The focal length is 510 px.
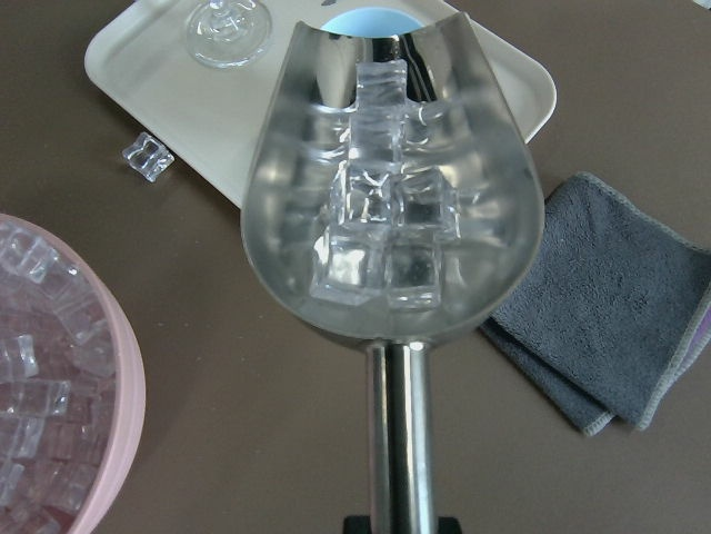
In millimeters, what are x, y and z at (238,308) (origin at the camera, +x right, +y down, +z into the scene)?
(-78, 29, 338)

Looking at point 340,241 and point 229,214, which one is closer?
point 340,241

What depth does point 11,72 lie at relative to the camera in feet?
1.327

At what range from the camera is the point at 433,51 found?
18.8 centimetres

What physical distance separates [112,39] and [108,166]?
10.8 centimetres

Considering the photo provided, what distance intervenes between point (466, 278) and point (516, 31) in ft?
1.078

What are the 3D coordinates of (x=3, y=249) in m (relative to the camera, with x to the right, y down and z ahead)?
(-0.180, -0.008, 0.261)

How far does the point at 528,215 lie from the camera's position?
0.151 metres

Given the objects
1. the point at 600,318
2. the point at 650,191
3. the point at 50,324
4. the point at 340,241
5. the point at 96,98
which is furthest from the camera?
the point at 96,98

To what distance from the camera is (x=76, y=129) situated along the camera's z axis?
386 millimetres

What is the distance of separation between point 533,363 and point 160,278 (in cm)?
24.8

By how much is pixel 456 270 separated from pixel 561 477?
22.1cm

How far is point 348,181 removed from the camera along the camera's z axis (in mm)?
152

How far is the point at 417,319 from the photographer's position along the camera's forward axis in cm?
12.3

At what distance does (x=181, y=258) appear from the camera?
1.152 feet

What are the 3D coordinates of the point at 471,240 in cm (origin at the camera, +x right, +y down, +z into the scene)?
(3.2, -0.7, 14.5)

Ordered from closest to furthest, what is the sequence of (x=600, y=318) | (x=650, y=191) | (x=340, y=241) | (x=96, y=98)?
(x=340, y=241) → (x=600, y=318) → (x=650, y=191) → (x=96, y=98)

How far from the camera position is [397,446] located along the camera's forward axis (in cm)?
10.3

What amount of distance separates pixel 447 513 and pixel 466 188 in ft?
0.711

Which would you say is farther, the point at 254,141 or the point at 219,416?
the point at 254,141

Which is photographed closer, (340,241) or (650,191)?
(340,241)

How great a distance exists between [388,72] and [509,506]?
0.814 ft

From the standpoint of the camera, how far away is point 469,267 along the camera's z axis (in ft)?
0.453
